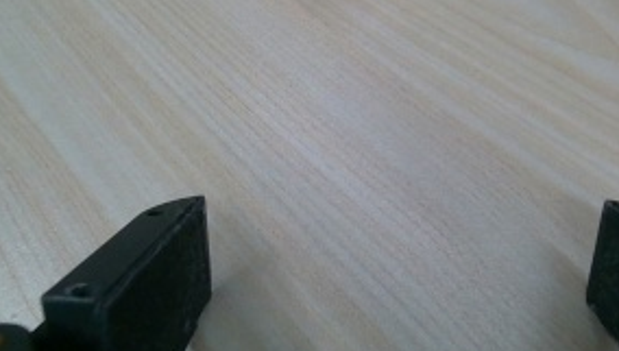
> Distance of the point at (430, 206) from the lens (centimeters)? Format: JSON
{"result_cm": 11.0}
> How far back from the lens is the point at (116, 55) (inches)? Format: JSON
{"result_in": 5.6}
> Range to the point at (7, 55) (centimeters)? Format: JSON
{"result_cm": 14.6}
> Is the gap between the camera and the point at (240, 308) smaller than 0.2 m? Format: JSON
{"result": true}
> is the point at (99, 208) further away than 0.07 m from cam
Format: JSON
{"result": true}
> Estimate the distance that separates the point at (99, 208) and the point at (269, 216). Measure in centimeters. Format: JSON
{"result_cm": 4.1}
